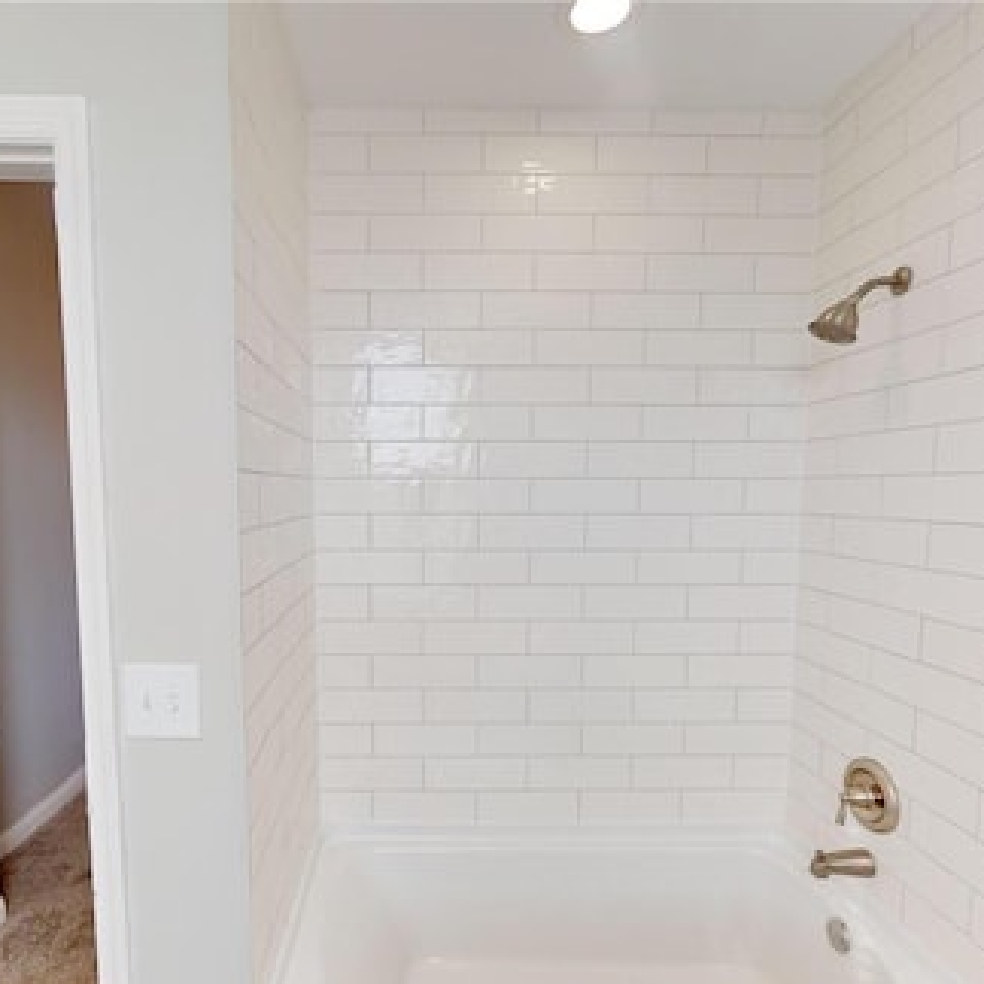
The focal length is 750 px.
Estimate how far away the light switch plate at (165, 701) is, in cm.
118.3
